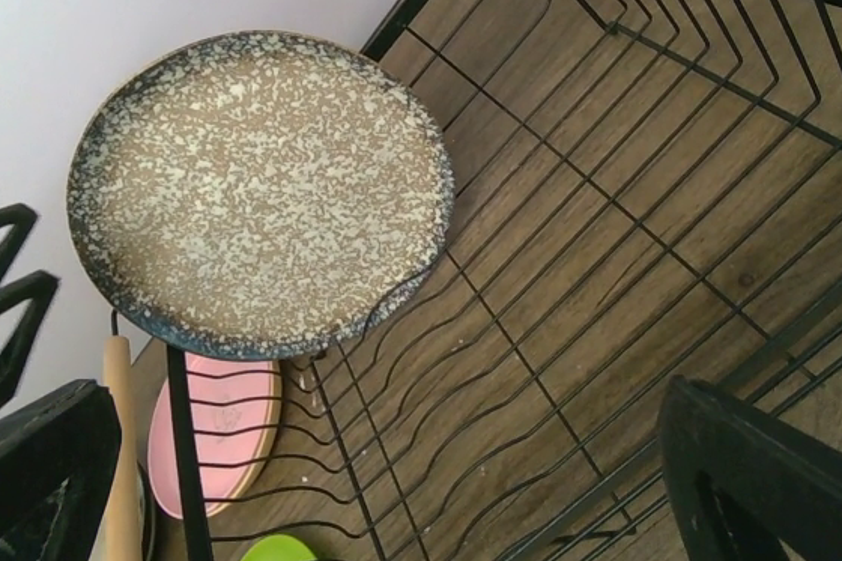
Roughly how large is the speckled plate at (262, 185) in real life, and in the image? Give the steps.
Physical size ≈ 27.2 cm
Opposite edges: (68, 195), (453, 195)
Size in pixels = 453 − 68 = 385 px
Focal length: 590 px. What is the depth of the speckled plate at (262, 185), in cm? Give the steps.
Distance = focal length × physical size / size in pixels = 590 × 27.2 / 385 = 41.7 cm
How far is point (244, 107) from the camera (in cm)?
39.5
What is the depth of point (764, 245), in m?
0.331
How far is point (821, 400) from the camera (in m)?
0.289
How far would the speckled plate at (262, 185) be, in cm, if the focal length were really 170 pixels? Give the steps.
Distance = focal length × physical size / size in pixels = 170 × 27.2 / 385 = 12.0 cm
